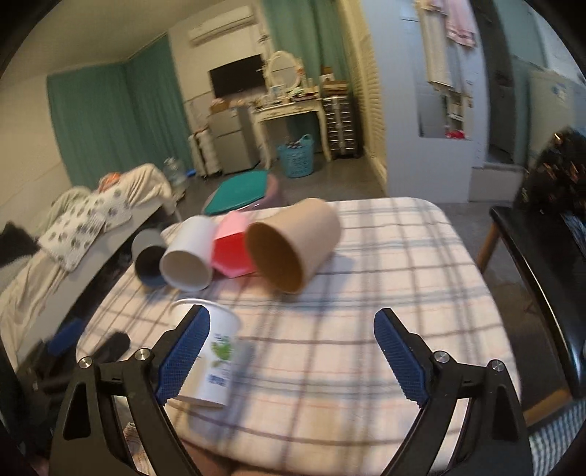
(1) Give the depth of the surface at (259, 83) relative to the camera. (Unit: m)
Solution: 2.194 m
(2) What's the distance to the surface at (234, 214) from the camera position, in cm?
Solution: 32.6 cm
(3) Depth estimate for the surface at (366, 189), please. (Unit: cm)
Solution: 160.0 cm
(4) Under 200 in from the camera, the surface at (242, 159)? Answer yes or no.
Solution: Yes
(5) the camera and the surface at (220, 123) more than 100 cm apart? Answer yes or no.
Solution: Yes
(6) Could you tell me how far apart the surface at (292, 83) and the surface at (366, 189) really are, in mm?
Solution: 1644 mm
